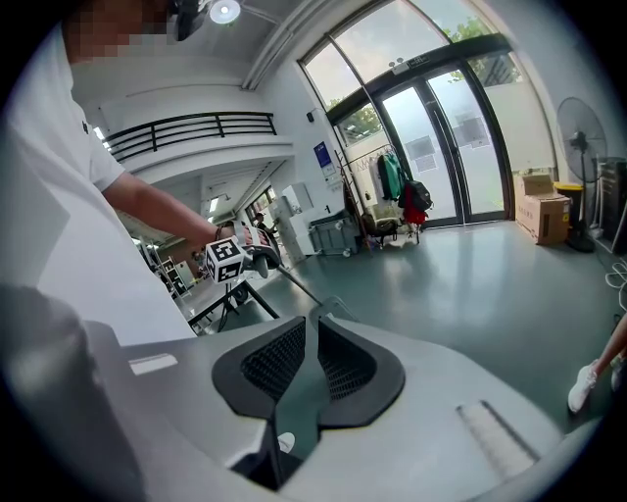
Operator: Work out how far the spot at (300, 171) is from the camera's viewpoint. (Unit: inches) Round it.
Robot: 124 in
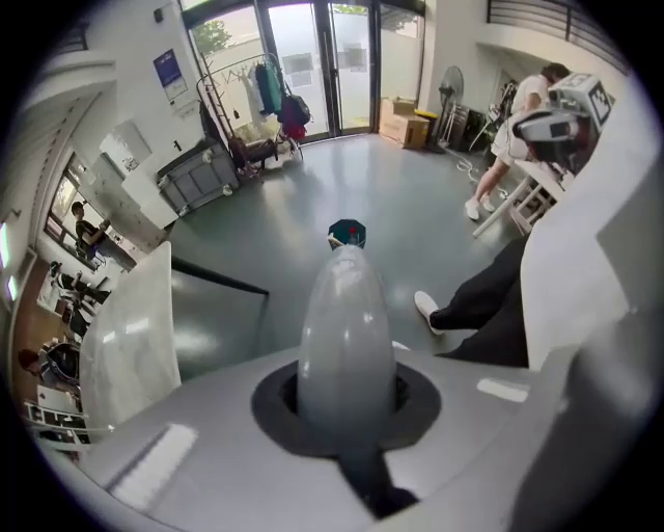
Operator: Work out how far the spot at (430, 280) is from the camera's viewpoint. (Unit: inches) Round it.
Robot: 38 in
